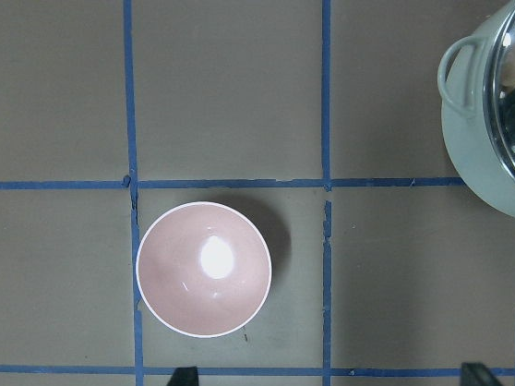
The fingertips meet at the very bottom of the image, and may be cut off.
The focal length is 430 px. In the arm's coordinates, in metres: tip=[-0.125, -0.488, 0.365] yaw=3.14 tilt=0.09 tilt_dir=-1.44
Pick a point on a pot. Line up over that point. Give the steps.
Pot: at (513, 87)
Spot straight below the gripper: (309, 261)
Gap right in the picture ≈ 0.222 m
Gap up in the picture ≈ 0.190 m
Picture right, in the arm's axes = (cos(yaw), sin(yaw)) = (cos(3.14), sin(3.14)) = (-1.000, 0.002)
Picture up, in the arm's axes = (-sin(yaw), cos(yaw)) = (-0.002, -1.000)
Move = gap right × picture right + gap up × picture up = 0.222 × (-1.000, 0.002) + 0.190 × (-0.002, -1.000) = (-0.222, -0.190) m
Target = tip + move = (-0.125, -0.488) + (-0.222, -0.190) = (-0.347, -0.678) m
Length of the move = √((-0.222)² + (-0.190)²) = 0.292 m
Lined up already (within 0.02 m)? 0.292 ≥ 0.02, so no
